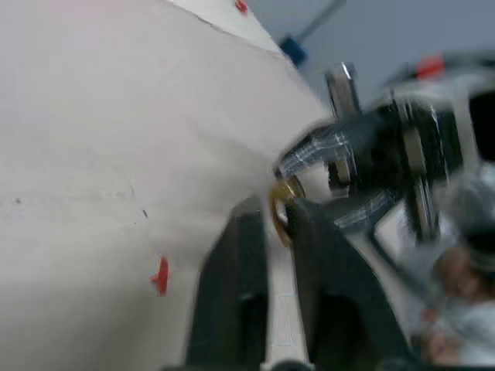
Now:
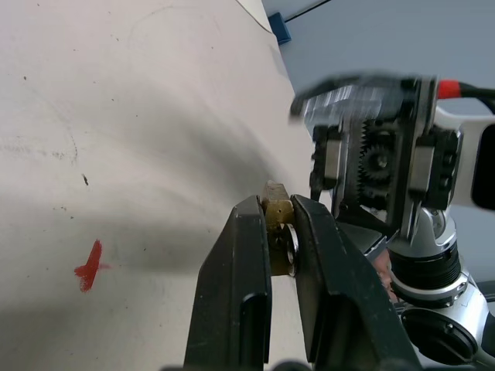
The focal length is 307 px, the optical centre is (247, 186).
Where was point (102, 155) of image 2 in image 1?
[153, 190]
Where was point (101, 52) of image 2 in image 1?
[137, 111]
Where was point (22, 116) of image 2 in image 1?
[90, 170]
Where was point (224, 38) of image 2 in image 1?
[238, 73]
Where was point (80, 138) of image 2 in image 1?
[133, 179]
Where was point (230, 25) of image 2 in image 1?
[241, 61]
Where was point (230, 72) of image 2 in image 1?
[250, 100]
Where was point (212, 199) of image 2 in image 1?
hidden
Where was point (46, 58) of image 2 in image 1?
[98, 125]
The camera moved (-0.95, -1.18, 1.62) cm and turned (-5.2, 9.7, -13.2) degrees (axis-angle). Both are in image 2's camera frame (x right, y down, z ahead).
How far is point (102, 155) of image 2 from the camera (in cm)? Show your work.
In image 1: (153, 190)
Lens distortion: small
Corrected for the turn = (153, 190) rotated by (5.2, -9.7, 13.2) degrees = (97, 132)
Parallax in y = 132 - 155 = -23 px
Pixels from centre = 132 - 186 = -54 px
Depth = (focal length · move down - pixels from centre · move ahead) / parallax = (307 · (-1.18) - (-54) · 1.62) / (-23) = (-362.26 - (-87.48)) / (-23) = -274.78 / (-23) = 11.9 cm
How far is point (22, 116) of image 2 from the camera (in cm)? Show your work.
In image 1: (90, 170)
Lens distortion: small
Corrected for the turn = (90, 170) rotated by (5.2, -9.7, 13.2) degrees = (27, 92)
Parallax in y = 92 - 116 = -24 px
Pixels from centre = 92 - 186 = -94 px
Depth = (focal length · move down - pixels from centre · move ahead) / parallax = (307 · (-1.18) - (-94) · 1.62) / (-24) = (-362.26 - (-152.28)) / (-24) = -209.98 / (-24) = 8.7 cm
